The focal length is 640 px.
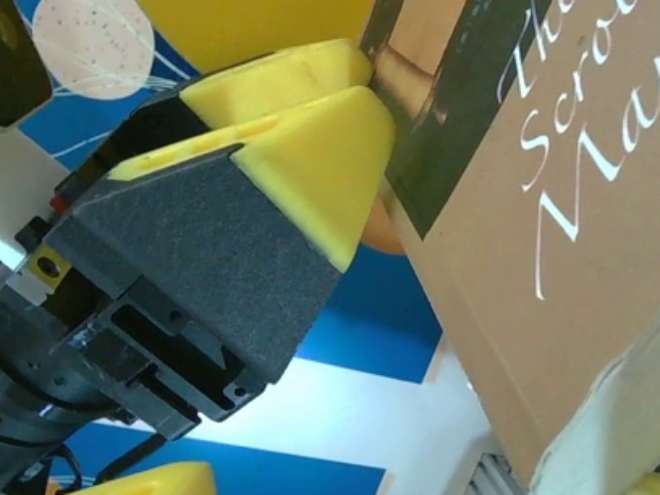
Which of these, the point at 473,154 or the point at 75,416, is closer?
the point at 473,154

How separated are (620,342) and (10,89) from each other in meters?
0.161

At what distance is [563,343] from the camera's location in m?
0.079

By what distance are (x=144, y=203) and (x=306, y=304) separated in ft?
0.132

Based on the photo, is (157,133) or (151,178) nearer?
(151,178)

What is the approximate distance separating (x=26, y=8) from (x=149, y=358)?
1.723 ft

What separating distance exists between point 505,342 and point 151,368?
0.104 meters

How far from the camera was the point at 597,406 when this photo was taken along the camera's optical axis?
7.2cm

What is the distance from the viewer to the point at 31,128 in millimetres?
604

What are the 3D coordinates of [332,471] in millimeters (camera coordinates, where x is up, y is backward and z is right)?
(-276, -779, 4)

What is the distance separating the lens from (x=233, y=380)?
15.8 centimetres

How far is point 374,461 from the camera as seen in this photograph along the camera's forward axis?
2.580 ft

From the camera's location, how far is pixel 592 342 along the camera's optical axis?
74 millimetres

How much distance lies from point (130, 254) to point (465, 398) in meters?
0.705

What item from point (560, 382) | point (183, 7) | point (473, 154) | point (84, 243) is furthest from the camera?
point (183, 7)

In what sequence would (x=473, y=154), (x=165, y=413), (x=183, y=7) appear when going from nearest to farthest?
(x=473, y=154) < (x=165, y=413) < (x=183, y=7)

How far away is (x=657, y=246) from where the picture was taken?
68mm

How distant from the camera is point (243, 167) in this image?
13.1 centimetres

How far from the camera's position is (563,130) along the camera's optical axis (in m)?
0.091

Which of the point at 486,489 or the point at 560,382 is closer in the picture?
the point at 560,382

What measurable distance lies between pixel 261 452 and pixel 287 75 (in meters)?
0.619

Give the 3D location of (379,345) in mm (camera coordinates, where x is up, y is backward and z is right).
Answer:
(-114, -736, 58)

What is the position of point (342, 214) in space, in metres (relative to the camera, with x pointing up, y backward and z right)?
(0.007, -0.140, 0.003)
